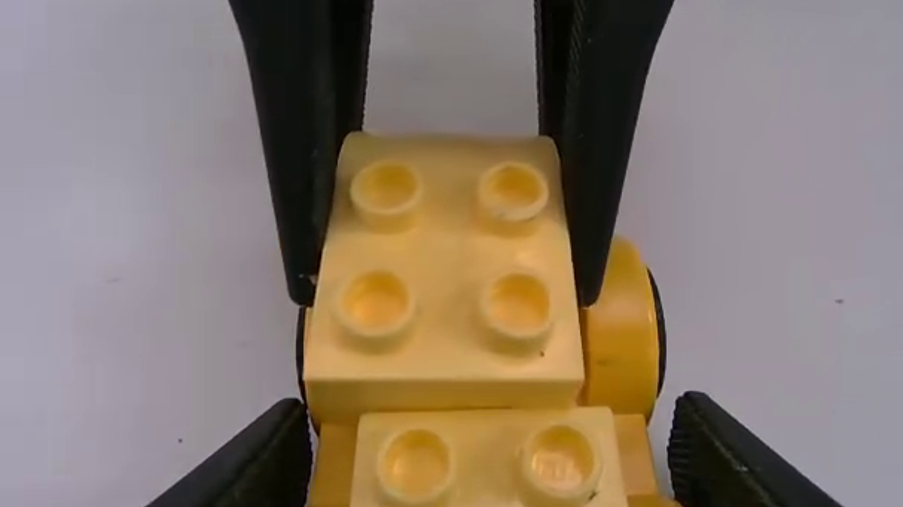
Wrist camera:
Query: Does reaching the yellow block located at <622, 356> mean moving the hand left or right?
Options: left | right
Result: right
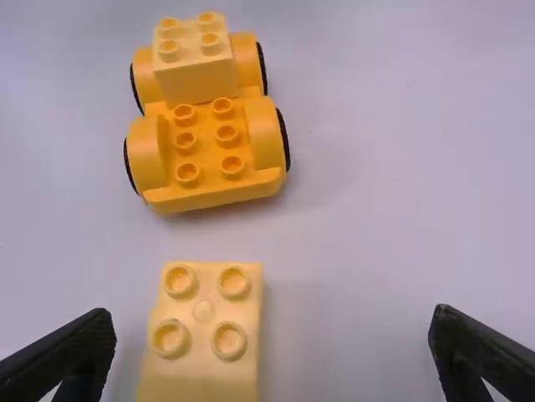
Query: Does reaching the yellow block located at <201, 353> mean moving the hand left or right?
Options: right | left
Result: left
